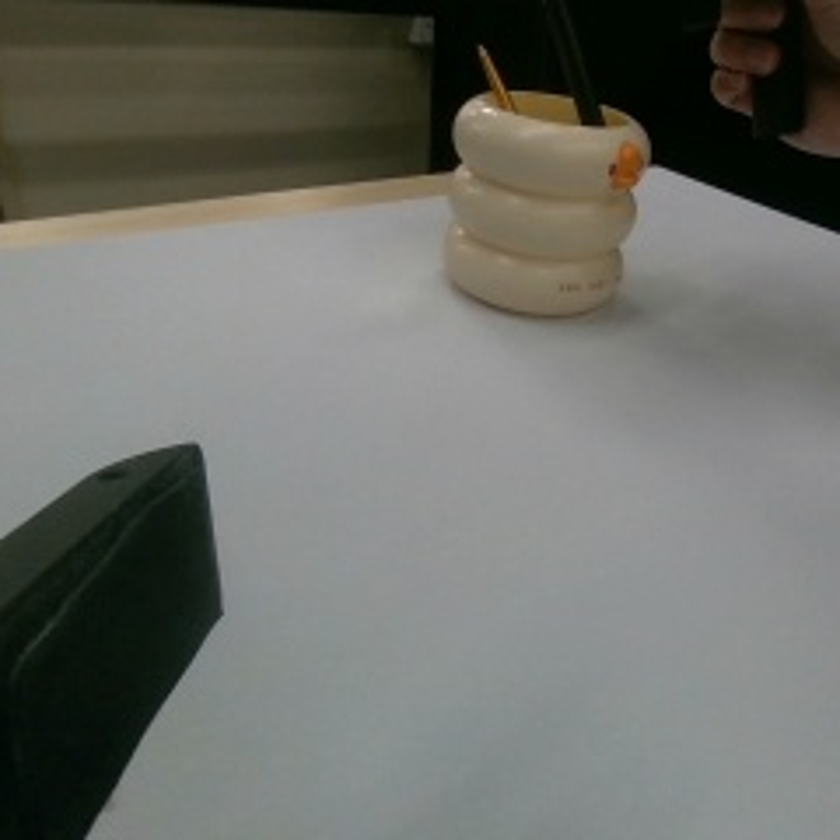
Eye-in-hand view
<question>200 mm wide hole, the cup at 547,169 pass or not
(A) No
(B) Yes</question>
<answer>(B) Yes</answer>
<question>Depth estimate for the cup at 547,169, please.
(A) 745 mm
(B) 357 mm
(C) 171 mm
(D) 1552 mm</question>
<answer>(B) 357 mm</answer>
